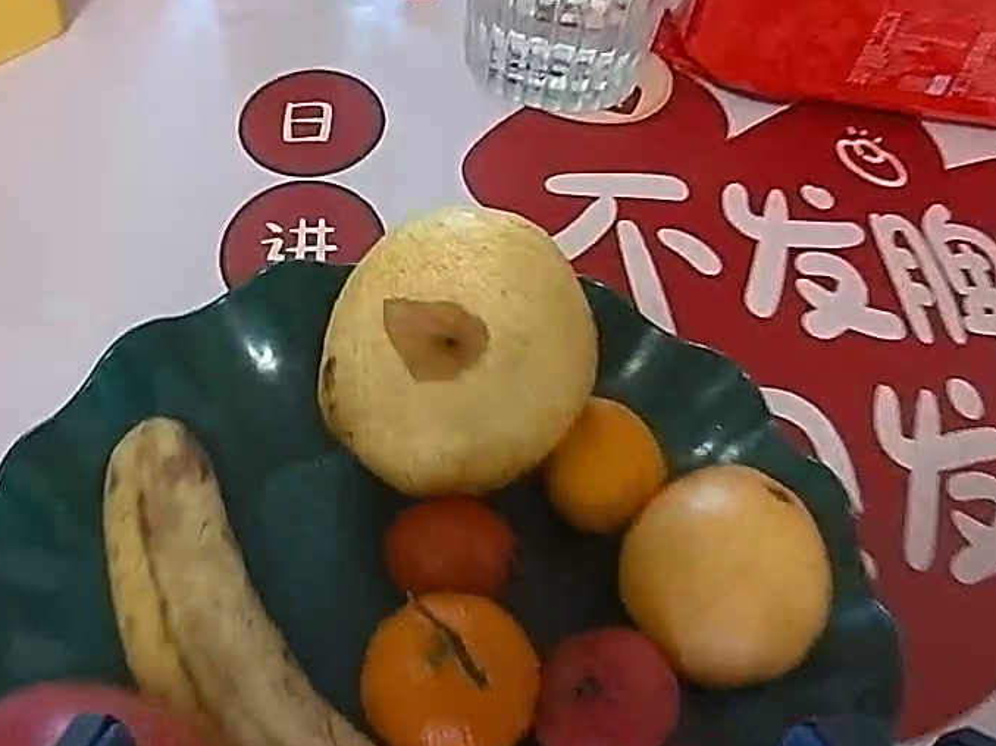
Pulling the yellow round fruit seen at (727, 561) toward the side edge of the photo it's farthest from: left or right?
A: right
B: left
B
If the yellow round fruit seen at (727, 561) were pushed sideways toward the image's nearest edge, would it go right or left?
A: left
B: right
B
